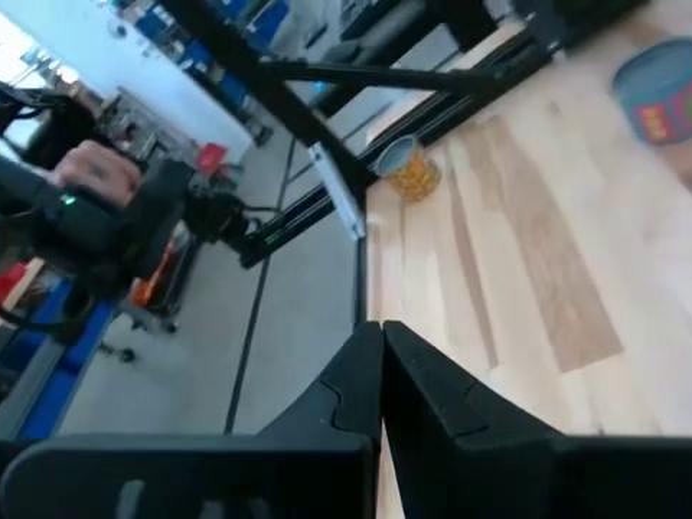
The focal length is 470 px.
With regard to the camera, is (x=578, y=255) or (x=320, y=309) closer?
(x=578, y=255)

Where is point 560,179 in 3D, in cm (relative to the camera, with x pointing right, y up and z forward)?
(20.8, 7.8, 45.8)

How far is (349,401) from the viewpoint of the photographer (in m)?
0.07

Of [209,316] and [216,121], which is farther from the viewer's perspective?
[216,121]

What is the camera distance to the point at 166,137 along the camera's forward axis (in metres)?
4.19

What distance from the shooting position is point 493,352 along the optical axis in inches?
15.59

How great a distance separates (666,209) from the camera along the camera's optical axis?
0.36 m

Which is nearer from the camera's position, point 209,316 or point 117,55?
point 209,316

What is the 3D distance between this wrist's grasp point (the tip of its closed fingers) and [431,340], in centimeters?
35.4

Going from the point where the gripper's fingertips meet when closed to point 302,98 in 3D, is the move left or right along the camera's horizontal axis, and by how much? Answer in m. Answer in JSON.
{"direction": "left", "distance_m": 0.069}

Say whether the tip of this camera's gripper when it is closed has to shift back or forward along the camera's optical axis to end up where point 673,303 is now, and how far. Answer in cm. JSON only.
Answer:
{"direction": "forward", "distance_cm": 21.0}

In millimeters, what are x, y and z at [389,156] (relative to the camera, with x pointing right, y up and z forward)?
(57, 134, 610)

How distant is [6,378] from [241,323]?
58.63 inches

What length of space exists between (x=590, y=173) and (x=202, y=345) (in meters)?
2.77

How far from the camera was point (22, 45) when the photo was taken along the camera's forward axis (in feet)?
12.88

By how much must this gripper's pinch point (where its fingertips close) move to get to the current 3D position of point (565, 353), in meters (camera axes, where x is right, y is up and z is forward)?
(0.156, -0.052, 0.243)

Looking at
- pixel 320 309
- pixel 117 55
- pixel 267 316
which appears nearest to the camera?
pixel 320 309

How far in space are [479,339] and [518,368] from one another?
4.9cm

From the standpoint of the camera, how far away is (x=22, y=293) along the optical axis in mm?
2631

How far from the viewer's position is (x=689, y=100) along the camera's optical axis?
1.202 ft

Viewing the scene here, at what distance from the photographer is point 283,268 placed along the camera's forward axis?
2.74m

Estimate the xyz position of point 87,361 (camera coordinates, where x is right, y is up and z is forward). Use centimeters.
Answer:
(-156.8, -61.6, 277.9)

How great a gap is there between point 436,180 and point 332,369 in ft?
1.79

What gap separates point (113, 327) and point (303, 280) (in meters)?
2.12

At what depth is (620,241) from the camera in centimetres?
37.5

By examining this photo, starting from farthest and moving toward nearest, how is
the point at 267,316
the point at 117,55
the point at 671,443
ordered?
1. the point at 117,55
2. the point at 267,316
3. the point at 671,443

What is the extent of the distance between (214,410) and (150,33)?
3307 millimetres
